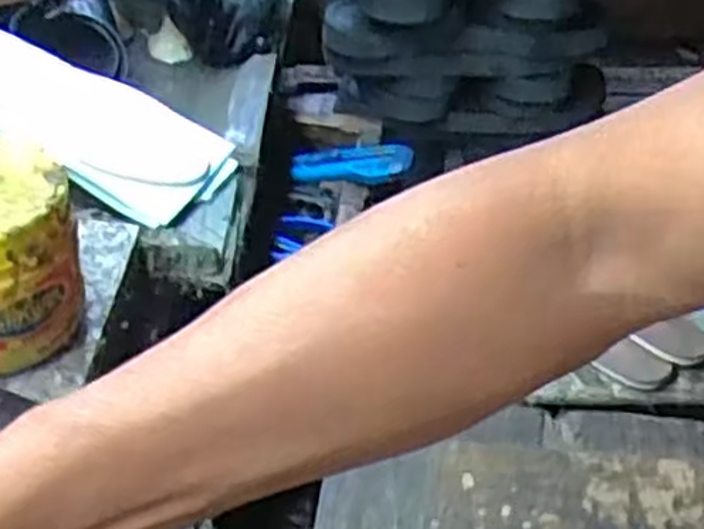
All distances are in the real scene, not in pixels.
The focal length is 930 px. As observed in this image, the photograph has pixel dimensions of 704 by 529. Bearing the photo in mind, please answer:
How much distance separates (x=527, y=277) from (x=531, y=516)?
271mm

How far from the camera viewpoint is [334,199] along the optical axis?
0.773 m

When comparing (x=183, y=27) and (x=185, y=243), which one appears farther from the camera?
(x=183, y=27)

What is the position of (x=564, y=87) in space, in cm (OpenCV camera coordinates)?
(18.7, -15.6, 81.2)

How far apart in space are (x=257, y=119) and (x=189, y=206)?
0.128m

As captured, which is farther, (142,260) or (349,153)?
(349,153)

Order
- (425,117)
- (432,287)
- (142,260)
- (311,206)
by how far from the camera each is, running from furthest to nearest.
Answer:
(425,117) > (311,206) > (142,260) > (432,287)

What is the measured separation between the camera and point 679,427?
0.591m

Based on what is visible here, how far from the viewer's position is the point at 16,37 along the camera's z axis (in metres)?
0.661

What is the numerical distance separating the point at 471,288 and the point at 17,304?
247 millimetres

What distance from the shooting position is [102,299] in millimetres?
544

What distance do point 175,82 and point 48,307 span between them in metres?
0.349

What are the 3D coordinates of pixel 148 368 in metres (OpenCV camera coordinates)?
(-0.070, 0.036, 0.326)

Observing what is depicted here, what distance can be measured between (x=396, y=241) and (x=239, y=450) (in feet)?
0.296

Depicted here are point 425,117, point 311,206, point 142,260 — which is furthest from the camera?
point 425,117

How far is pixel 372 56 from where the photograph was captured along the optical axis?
784 mm

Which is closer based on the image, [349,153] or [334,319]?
[334,319]

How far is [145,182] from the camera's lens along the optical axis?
0.612 m

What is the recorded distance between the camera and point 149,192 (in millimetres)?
608

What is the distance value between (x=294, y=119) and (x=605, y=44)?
28.4cm

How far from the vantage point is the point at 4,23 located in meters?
0.690

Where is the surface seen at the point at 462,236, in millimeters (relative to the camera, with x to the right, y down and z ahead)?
(38, -10, 319)

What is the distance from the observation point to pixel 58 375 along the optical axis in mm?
500
